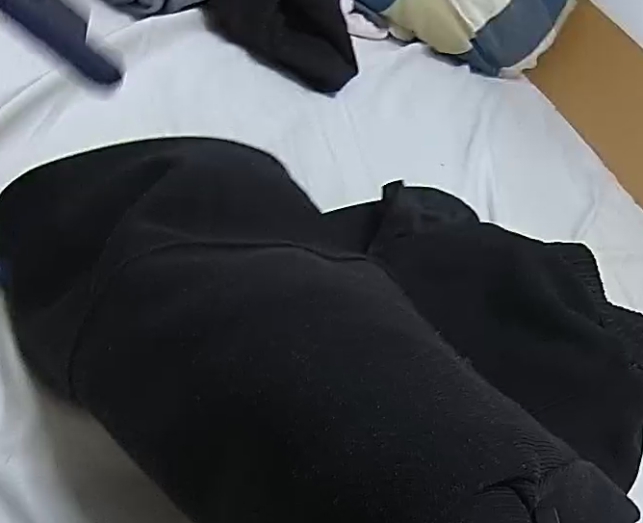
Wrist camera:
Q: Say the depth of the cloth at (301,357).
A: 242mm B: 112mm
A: B: 112mm
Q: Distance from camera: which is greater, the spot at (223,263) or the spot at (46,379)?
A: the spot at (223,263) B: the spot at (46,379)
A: B: the spot at (46,379)
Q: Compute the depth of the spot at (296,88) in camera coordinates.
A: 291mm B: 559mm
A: B: 559mm
